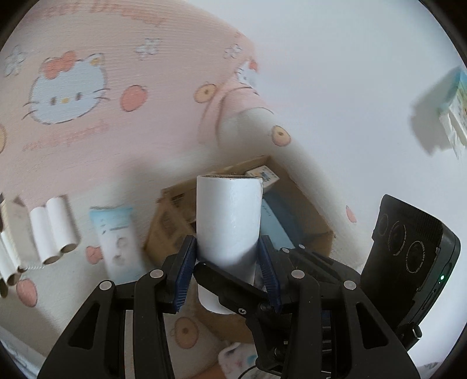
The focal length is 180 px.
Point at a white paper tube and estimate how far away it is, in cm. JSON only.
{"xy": [227, 201], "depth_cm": 9.5}
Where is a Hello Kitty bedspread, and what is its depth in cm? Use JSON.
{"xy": [106, 84], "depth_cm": 24.8}
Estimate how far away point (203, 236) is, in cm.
10.3
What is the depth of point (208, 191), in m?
0.096
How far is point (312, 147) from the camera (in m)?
0.401
